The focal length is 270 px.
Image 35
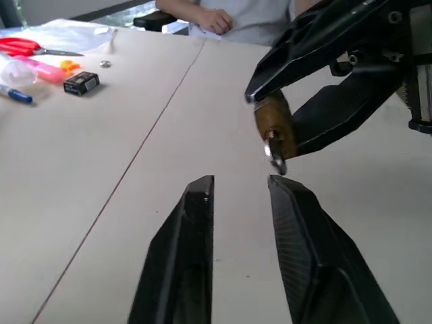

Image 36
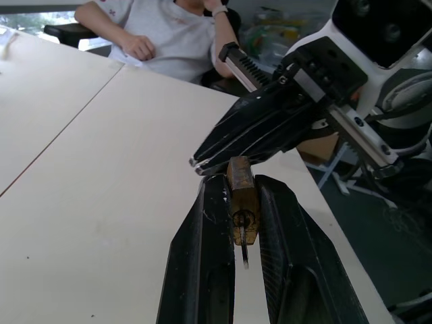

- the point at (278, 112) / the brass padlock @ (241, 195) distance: 5.5 cm.
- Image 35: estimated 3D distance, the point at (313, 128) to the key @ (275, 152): 2.7 cm.
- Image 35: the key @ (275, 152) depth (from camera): 11.0 cm.
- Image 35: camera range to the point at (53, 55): 44.4 cm.
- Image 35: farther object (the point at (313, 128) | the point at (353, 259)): The point at (313, 128).
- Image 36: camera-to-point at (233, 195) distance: 8.9 cm.
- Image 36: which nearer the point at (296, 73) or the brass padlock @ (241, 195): The brass padlock @ (241, 195).
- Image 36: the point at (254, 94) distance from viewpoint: 12.8 cm.
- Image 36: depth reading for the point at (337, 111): 12.9 cm.
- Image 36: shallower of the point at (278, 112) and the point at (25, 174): The point at (278, 112).
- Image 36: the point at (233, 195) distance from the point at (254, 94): 6.1 cm.
